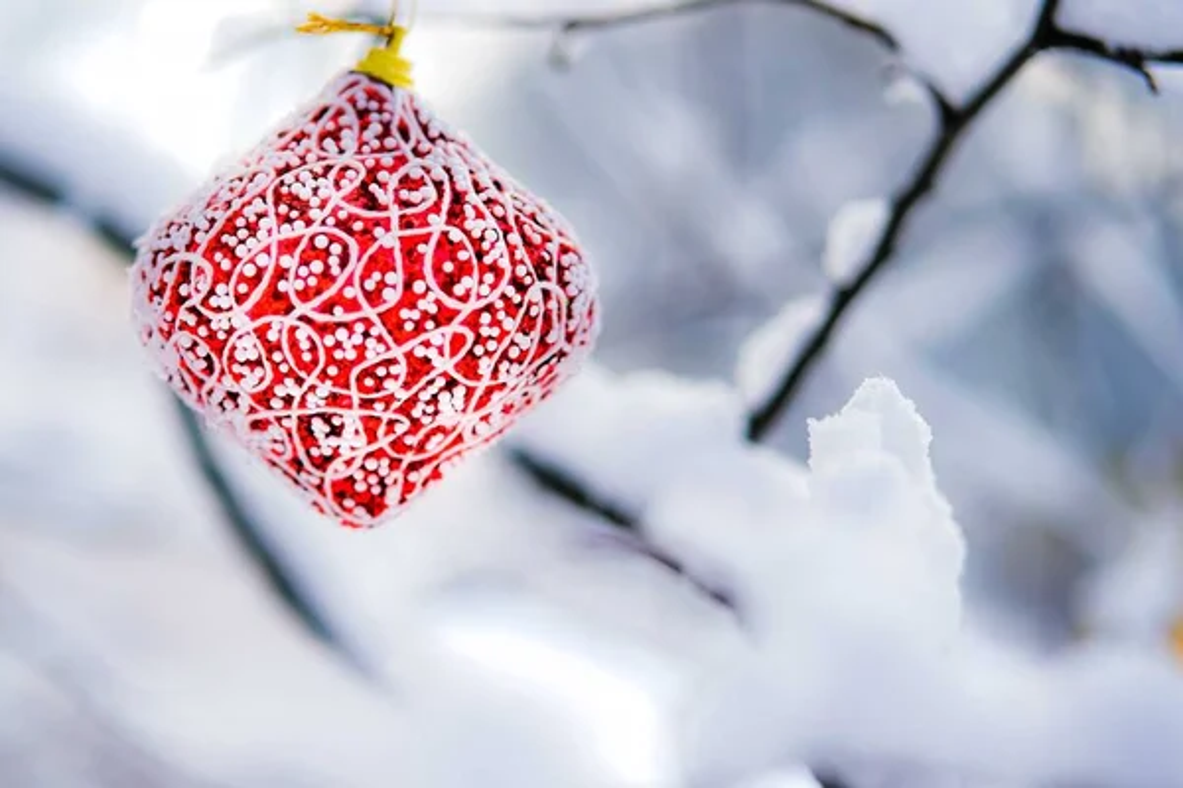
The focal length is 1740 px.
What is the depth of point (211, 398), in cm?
29.8
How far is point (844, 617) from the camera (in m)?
0.295
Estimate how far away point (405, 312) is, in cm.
28.6
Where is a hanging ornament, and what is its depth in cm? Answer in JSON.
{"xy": [365, 296], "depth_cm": 28.5}
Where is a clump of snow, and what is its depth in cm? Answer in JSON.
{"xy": [775, 347], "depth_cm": 36.0}
